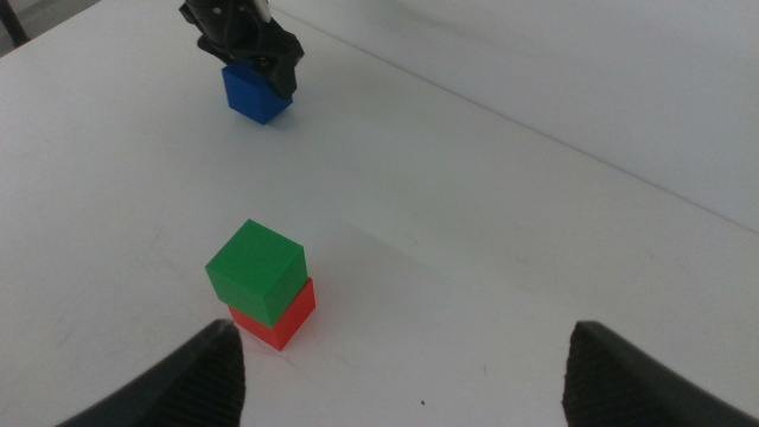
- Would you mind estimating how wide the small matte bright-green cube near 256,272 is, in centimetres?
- 6.7 centimetres
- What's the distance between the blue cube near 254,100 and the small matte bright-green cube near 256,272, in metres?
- 0.253 metres
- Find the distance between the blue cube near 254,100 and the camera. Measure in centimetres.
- 57.4 centimetres
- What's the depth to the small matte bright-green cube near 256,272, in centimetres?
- 38.5 centimetres
